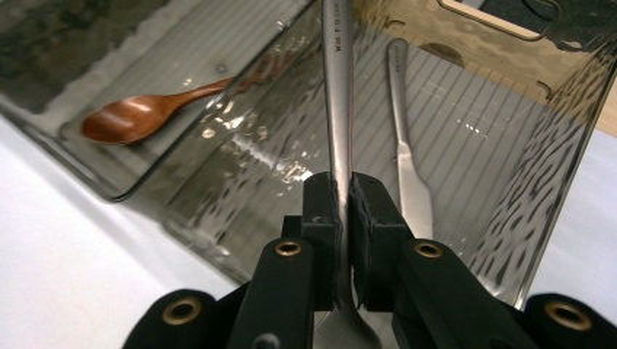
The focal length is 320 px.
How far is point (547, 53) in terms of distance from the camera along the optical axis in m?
0.23

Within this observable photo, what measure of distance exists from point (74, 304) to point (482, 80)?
34.4 centimetres

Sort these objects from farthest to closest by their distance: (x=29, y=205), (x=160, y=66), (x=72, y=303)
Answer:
(x=160, y=66), (x=29, y=205), (x=72, y=303)

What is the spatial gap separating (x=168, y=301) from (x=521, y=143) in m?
0.26

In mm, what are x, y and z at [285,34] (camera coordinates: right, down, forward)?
(-13, -85, 191)

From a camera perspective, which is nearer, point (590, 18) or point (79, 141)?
point (590, 18)

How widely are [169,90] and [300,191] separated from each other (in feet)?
0.48

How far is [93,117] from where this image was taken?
0.787 ft

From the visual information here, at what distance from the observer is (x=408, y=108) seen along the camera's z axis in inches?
9.91

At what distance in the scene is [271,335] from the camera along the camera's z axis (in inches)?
1.88

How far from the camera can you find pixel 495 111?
0.25 meters

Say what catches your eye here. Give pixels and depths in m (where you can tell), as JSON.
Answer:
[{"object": "bin", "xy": [508, 218], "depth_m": 0.188}, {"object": "silver knife", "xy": [409, 156], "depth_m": 0.231}, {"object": "wooden spoon", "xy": [141, 115], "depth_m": 0.244}, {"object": "silver metal utensil", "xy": [336, 102]}]

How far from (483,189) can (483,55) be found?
0.385 ft

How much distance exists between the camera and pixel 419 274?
0.06 metres

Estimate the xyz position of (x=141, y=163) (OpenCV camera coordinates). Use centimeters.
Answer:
(-12.9, -0.8, 24.5)

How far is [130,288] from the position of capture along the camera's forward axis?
0.689 ft

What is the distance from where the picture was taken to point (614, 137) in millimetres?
230

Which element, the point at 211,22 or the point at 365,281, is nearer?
the point at 365,281
